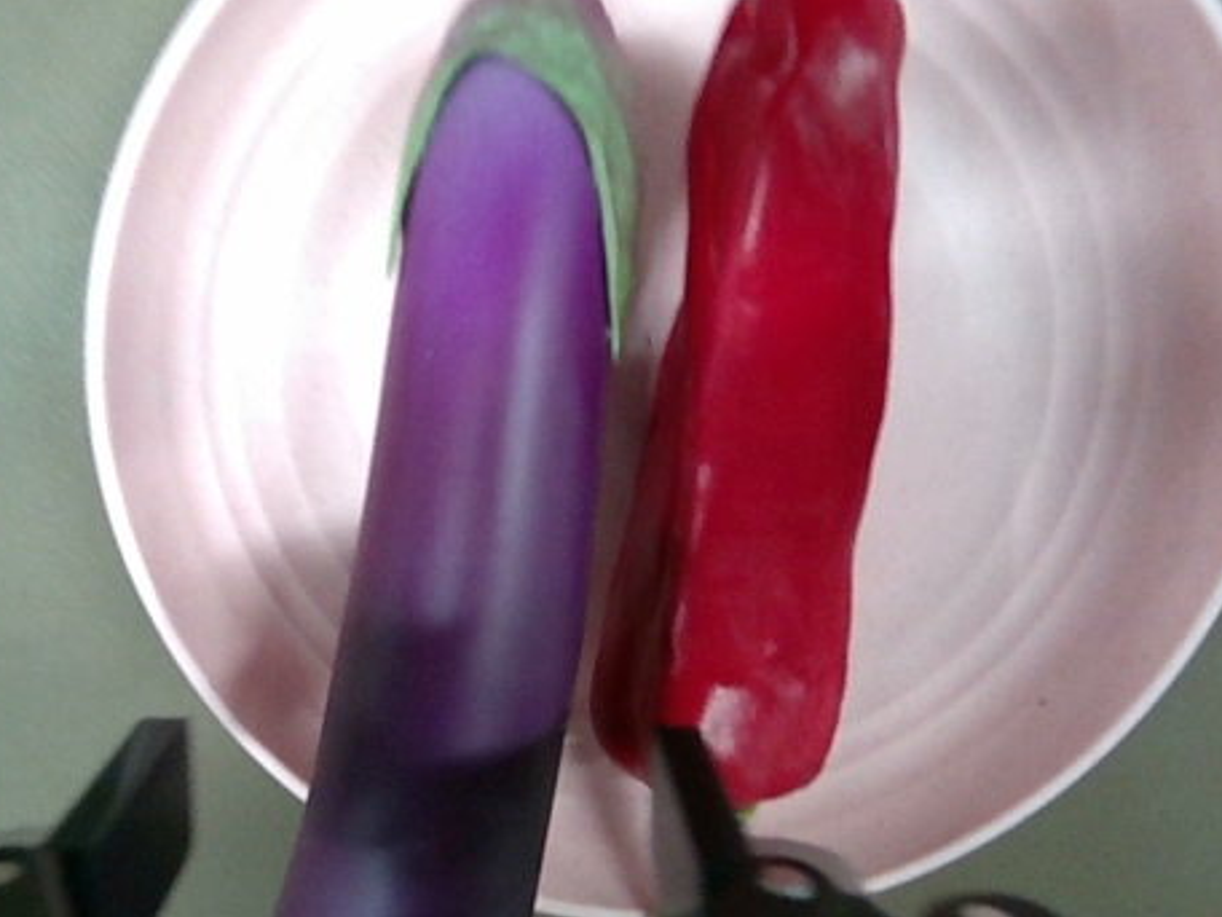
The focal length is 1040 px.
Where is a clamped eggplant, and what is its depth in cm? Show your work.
Position in the image: (464, 564)
Edges: (375, 437), (596, 480)
Size in the image = √((596 − 375)² + (480 − 437)²) = 225 px
Real size ≈ 3.3 cm
Distance from the camera = focal length × real size / size in the image = 1040 × 3.3 / 225 = 15.3 cm
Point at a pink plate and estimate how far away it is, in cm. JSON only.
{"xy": [1118, 296], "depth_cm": 18.1}
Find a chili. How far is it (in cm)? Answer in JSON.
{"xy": [773, 483], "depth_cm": 16.2}
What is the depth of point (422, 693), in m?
0.146
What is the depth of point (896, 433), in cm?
19.4
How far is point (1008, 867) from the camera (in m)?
0.220
